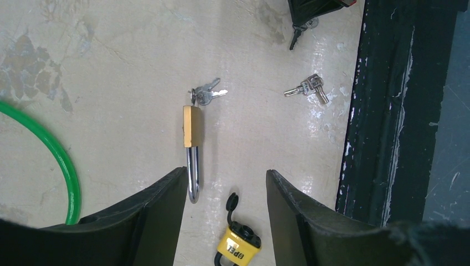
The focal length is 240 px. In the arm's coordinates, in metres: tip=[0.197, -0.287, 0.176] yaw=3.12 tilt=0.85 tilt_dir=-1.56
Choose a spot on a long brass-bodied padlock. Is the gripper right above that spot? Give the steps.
Long brass-bodied padlock: pixel (193, 113)
Where the gripper would land: (236, 154)
Gap right in the image ≈ -0.046 m
Gap up in the image ≈ 0.048 m
Image right, in the arm's axes = (cos(yaw), sin(yaw)) = (cos(3.12), sin(3.12)) = (-1.000, 0.022)
Image up, in the arm's axes = (-sin(yaw), cos(yaw)) = (-0.022, -1.000)
Move = gap right · image right + gap up · image up = -0.046 · (-1.000, 0.022) + 0.048 · (-0.022, -1.000) = (0.045, -0.049) m
Goal = tip + move = (0.197, -0.287) + (0.045, -0.049) = (0.242, -0.336) m
Length of the move = √(0.045² + (-0.049)²) = 0.067 m
Lined up (within 0.02 m)? 0.067 ≥ 0.02, so no
